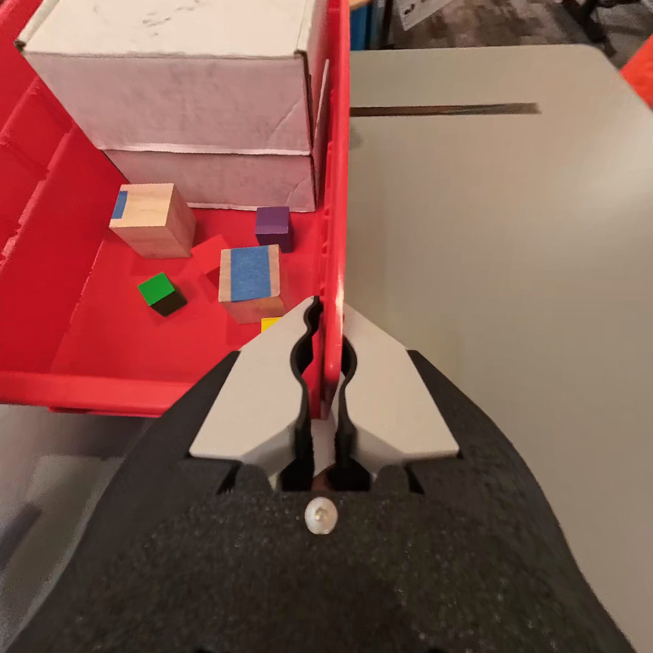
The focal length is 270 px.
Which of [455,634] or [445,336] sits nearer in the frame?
[455,634]

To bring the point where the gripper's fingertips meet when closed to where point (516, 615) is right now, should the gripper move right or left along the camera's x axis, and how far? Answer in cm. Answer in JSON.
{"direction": "right", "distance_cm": 2.8}

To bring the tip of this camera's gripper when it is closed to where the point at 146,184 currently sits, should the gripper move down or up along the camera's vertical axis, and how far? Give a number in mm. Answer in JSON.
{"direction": "up", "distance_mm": 89}

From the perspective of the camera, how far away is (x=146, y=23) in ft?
0.493

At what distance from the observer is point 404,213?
281mm

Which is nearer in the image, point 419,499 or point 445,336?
point 419,499

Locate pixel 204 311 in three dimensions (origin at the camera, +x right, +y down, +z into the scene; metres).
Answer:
(-0.094, -0.011, 0.210)

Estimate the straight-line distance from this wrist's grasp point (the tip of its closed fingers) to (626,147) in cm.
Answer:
42.5

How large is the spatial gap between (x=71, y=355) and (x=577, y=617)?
27.3 centimetres

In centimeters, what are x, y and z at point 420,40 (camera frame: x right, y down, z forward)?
(60.1, -183.1, 175.7)

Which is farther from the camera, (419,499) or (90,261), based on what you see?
(90,261)

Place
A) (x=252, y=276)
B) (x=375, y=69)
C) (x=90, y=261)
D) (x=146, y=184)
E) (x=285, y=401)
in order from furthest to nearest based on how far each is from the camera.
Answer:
(x=375, y=69), (x=90, y=261), (x=146, y=184), (x=252, y=276), (x=285, y=401)

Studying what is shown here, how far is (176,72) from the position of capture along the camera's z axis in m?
0.150

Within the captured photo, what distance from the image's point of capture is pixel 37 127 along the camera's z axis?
7.28 inches

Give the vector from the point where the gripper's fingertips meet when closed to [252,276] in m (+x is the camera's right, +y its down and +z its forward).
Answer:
(-0.047, -0.017, 0.023)

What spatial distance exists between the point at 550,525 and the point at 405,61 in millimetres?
572

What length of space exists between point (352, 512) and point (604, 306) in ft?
0.961

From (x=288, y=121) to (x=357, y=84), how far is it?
0.315 meters

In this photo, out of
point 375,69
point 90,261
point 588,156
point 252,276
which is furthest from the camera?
point 375,69

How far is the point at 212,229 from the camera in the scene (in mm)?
237

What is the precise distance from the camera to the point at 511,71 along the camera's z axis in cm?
39.1

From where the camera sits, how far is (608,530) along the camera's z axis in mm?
164

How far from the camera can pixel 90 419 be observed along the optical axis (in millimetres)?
200

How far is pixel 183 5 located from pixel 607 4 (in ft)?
10.875

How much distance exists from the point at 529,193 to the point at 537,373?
0.201m

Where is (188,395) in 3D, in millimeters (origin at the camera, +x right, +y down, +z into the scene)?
(-39, 20, 78)

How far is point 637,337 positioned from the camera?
216 mm
